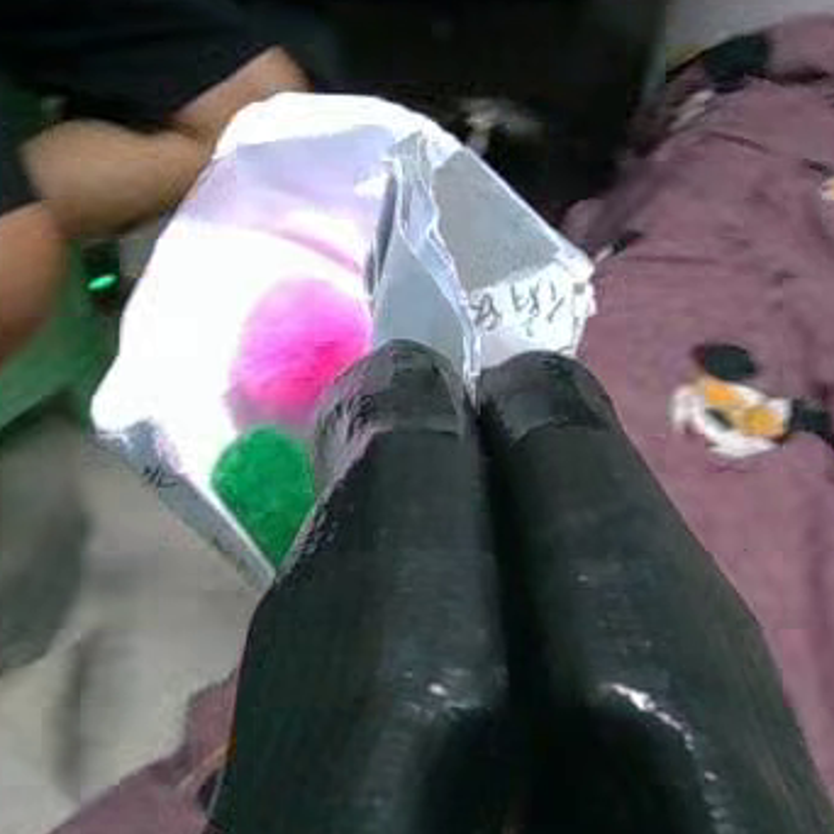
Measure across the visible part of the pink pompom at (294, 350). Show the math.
Real size ≈ 2.0 cm
Edge pixels: (245, 410), (341, 294)
Size in pixels = sqrt((341 - 245)^2 + (410 - 294)^2) = 151 px
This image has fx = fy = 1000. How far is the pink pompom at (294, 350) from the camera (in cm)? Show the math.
Distance = focal length * real size / size in pixels = 1000 * 2.0 / 151 = 13.2 cm
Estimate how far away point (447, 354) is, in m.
0.119
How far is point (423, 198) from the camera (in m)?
0.135
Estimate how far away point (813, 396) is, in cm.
71.3
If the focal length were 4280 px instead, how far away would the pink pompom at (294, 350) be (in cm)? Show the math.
Distance = focal length * real size / size in pixels = 4280 * 2.0 / 151 = 56.7 cm
